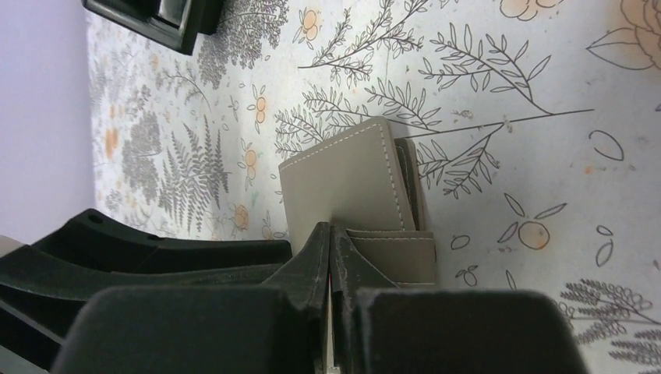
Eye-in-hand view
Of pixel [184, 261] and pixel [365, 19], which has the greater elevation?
Pixel [184, 261]
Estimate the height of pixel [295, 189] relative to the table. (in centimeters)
1.6 centimeters
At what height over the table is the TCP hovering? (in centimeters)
1.8 centimeters
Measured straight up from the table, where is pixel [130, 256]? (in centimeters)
7.4 centimeters
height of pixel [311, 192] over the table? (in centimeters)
1.7 centimeters
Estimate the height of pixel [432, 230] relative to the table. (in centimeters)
0.0 centimeters
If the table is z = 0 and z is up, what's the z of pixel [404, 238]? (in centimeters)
1.7 centimeters
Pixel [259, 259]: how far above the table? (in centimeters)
1.9 centimeters
